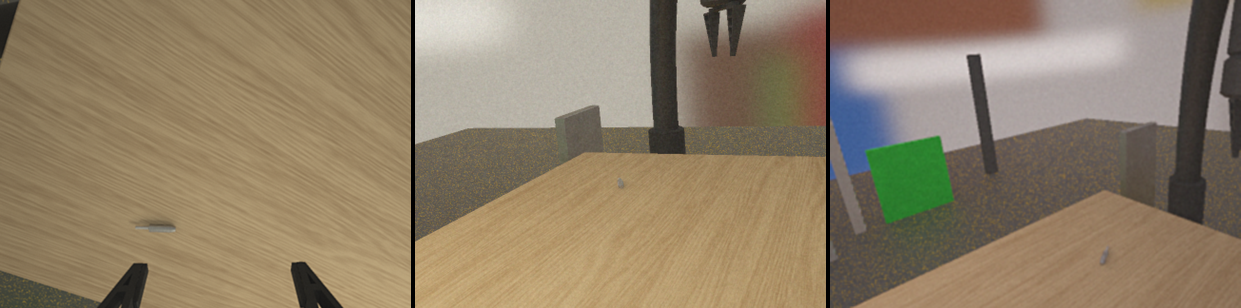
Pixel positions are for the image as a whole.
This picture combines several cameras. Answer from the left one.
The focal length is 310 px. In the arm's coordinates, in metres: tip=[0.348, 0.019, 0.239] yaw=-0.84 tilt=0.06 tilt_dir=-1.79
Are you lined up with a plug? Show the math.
Plug: at (158, 228)
Where the gripper would land: (212, 105)
Error right in the picture ≈ -0.072 m
Error up in the picture ≈ -0.164 m
Picture right, in the arm's axes = (cos(yaw), sin(yaw)) = (cos(-0.84), sin(-0.84)) = (0.667, -0.745)
Picture up, in the arm's axes = (-sin(yaw), cos(yaw)) = (0.745, 0.667)
Move = error right × picture right + error up × picture up = -0.072 × (0.667, -0.745) + (-0.164) × (0.745, 0.667) = (-0.170, -0.056) m
Target = tip + move = (0.348, 0.019) + (-0.170, -0.056) = (0.178, -0.037) m
Length of the move = √((-0.170)² + (-0.056)²) = 0.179 m
Lined up (within 0.02 m)? 0.179 ≥ 0.02, so no
